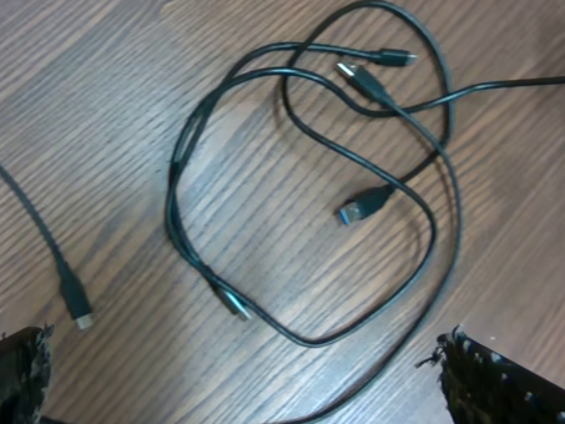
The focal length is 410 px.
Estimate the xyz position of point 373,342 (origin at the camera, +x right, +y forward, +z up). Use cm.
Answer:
(6.5, 30.0, -9.5)

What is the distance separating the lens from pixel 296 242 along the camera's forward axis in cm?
28.3

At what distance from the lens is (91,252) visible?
24.3 cm

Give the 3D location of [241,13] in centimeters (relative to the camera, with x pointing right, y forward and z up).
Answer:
(-2.8, 27.1, 13.5)

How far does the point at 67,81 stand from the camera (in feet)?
0.783

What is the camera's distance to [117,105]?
248 millimetres

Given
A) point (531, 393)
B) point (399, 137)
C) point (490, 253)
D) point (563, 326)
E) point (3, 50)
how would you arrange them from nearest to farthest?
point (531, 393) < point (3, 50) < point (399, 137) < point (490, 253) < point (563, 326)

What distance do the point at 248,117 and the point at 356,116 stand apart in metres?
0.079

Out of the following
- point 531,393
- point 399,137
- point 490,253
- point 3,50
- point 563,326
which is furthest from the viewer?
point 563,326

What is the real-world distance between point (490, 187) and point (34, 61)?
336 millimetres

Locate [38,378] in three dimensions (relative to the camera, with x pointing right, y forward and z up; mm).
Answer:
(-55, 87, -37)

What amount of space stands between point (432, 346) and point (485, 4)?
270 millimetres

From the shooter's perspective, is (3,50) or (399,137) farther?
(399,137)

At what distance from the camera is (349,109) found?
295 millimetres

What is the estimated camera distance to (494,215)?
331 mm

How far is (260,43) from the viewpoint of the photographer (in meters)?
0.275

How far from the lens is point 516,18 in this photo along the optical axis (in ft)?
1.110

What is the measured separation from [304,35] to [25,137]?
19.5cm

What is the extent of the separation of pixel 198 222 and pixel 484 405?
0.206 metres

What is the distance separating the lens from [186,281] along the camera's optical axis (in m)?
0.260

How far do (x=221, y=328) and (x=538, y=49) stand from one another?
13.20 inches

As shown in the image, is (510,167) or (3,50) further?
(510,167)

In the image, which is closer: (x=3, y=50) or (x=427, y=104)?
(x=3, y=50)
